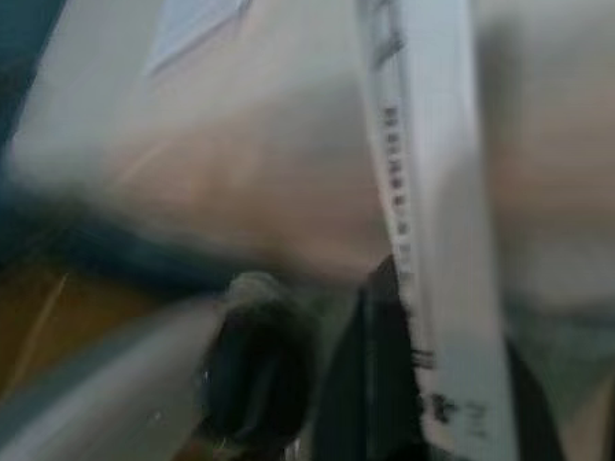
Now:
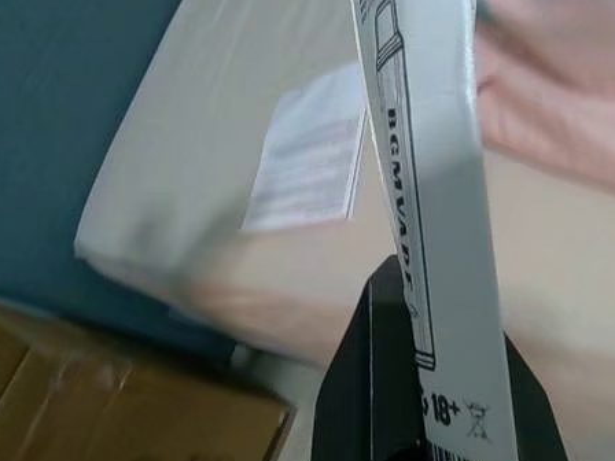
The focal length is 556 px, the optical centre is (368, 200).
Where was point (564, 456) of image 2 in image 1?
on the gripper
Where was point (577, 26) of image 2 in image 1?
out of view
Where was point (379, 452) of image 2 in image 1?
on the gripper
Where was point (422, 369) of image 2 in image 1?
on the gripper
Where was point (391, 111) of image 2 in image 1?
on the gripper
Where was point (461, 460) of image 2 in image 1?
on the gripper
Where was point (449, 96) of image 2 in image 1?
on the gripper
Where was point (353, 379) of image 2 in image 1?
on the gripper
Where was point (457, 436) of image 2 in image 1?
on the gripper
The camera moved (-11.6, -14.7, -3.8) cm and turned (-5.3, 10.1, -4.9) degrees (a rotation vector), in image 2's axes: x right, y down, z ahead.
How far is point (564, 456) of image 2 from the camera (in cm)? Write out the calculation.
Same point in image 1: it moves with the camera, so can't triangulate
Depth ≈ 6.5 cm
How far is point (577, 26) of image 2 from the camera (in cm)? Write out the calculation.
Same point in image 1: out of view, so can't triangulate
Depth ≈ 29.5 cm
